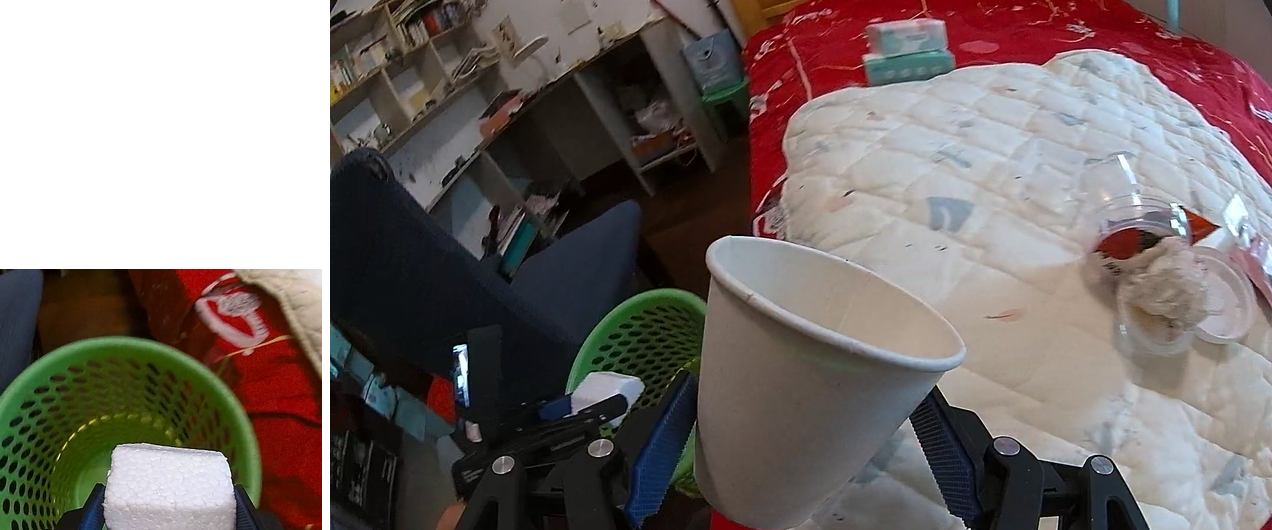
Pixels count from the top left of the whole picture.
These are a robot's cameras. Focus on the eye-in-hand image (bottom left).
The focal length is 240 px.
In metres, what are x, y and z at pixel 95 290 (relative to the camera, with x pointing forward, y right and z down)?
(1.129, -0.334, -0.570)

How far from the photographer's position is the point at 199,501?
0.102 m

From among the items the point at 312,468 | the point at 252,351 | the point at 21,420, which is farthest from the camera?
the point at 252,351

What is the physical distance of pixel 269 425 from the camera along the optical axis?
238 millimetres

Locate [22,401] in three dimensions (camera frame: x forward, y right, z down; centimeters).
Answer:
(23.1, -14.8, -0.2)

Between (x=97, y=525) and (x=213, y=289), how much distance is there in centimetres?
38.1

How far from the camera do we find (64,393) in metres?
0.281

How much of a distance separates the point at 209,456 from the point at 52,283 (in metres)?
1.406

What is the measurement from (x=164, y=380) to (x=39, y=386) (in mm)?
143

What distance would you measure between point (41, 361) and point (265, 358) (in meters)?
0.256

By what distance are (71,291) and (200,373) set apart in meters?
1.152

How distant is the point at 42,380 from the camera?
243 mm

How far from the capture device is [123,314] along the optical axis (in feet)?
3.360

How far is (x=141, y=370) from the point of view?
282 millimetres

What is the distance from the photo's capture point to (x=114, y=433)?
1.329ft

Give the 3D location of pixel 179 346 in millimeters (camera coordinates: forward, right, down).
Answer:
(440, 33, -98)

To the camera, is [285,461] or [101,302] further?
[101,302]

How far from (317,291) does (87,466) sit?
469 mm

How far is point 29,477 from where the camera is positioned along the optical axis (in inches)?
10.26

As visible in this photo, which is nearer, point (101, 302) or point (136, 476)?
point (136, 476)

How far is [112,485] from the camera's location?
0.103 metres

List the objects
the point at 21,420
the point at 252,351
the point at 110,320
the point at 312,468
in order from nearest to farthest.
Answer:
the point at 312,468, the point at 21,420, the point at 252,351, the point at 110,320
